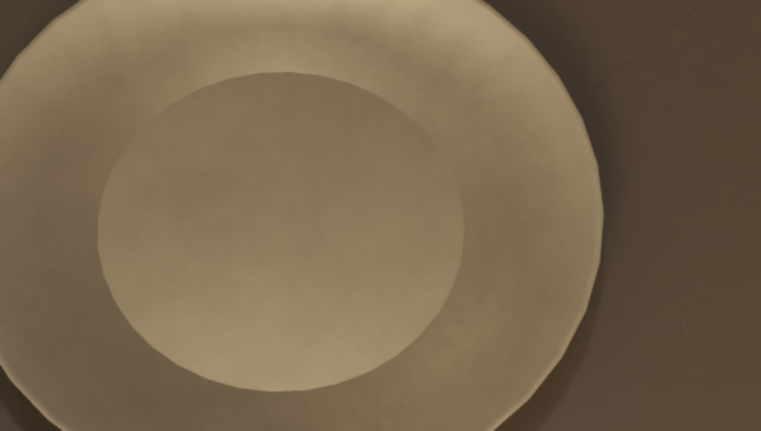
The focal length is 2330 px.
| d(the plate @ (289, 216), the spot at pixel (450, 417)) (millimeters) | 118 |
| depth of the plate @ (289, 216) (millimeters) | 967 |
| estimated depth of the spot at pixel (569, 62) (millimeters) | 1013 |
